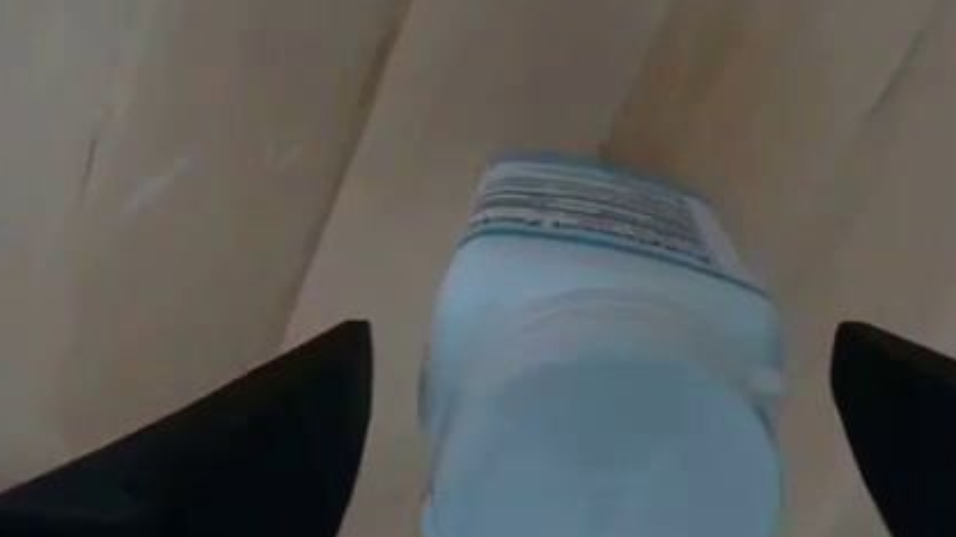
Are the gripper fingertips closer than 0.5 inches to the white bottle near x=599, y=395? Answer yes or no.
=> no
